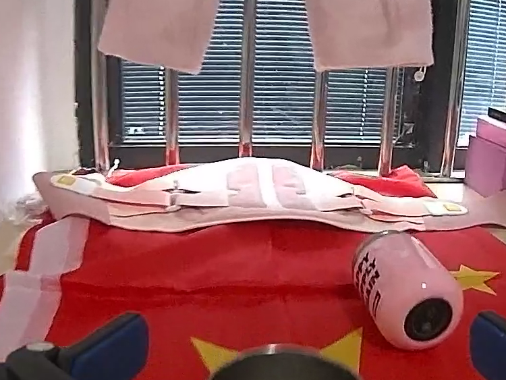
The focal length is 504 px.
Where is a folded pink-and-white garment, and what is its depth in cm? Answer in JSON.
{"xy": [261, 195], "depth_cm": 74.8}
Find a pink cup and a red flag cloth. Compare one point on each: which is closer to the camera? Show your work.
Pink cup: at (407, 299), depth ≈ 41.3 cm
Red flag cloth: at (247, 282), depth ≈ 52.6 cm
Depths: 41.3 < 52.6
Closer: pink cup
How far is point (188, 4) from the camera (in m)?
0.71
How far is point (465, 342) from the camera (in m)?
0.45
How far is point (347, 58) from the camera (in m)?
0.78
